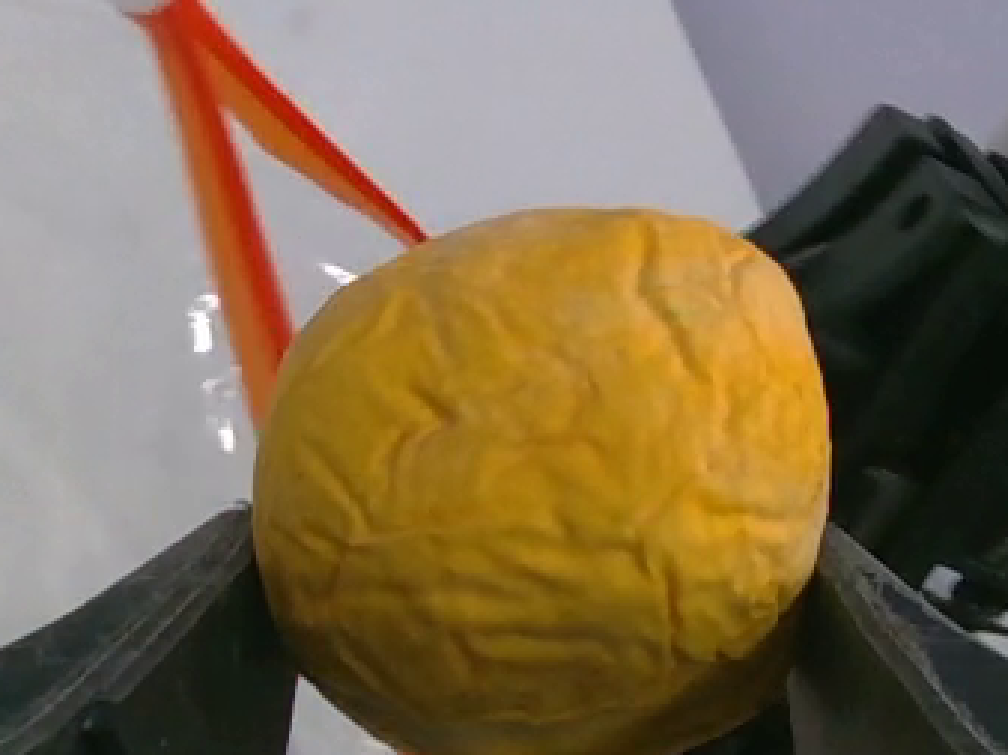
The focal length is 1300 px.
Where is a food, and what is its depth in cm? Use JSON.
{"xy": [541, 449], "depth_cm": 10.9}
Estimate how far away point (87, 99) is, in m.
0.472
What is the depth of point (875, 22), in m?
0.809
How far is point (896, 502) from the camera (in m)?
0.241
